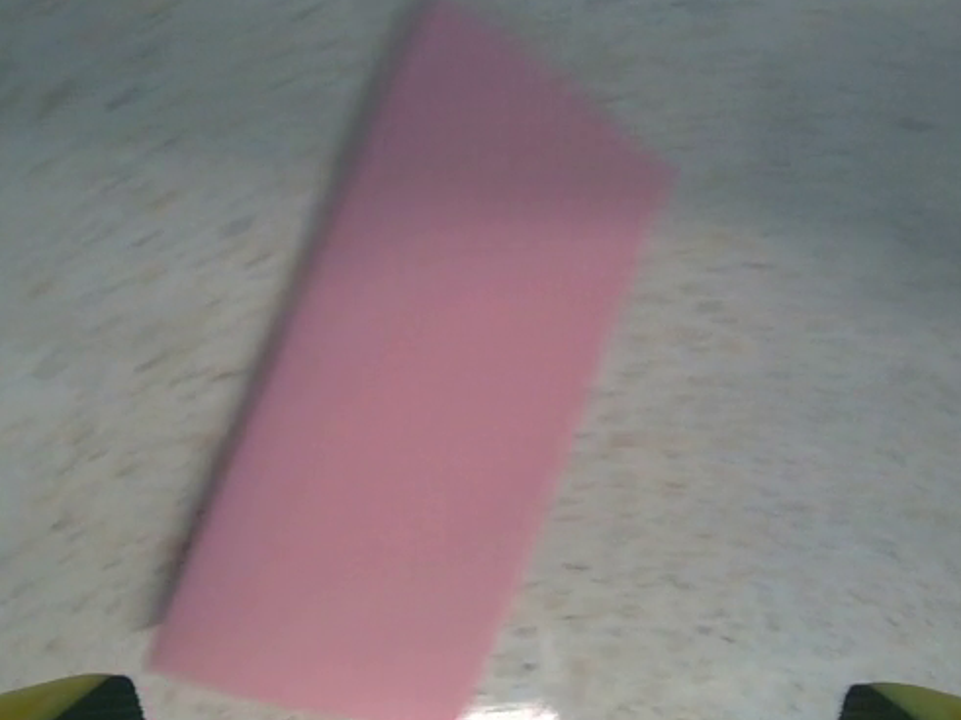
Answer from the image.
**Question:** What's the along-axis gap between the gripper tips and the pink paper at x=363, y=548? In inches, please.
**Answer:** 4.4

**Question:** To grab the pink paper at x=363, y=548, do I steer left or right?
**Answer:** left

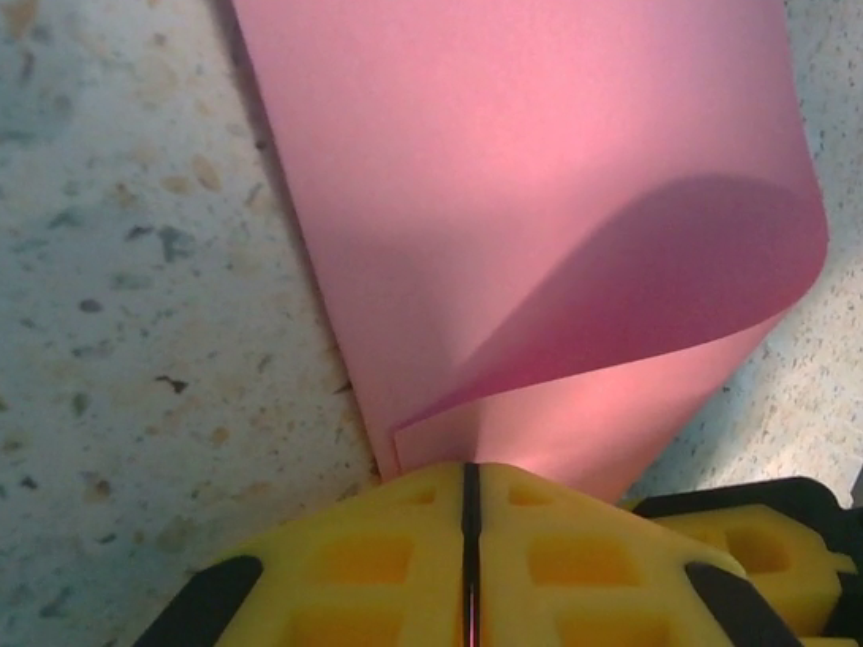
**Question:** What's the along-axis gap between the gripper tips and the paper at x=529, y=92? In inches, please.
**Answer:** 0.7

